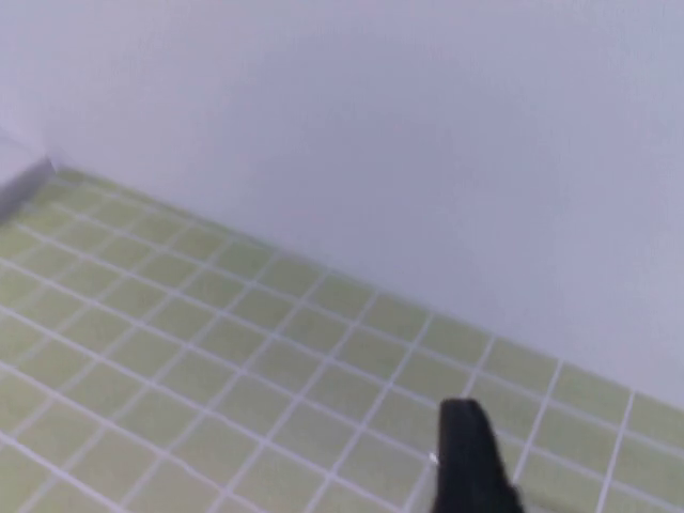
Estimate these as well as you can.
The camera sees the surface at (280, 205) at a depth of 0.485 m.
Seen from the camera, the surface at (502, 208) lies at a depth of 0.374 m.
Seen from the camera, the surface at (447, 30) lies at a depth of 0.327 m.
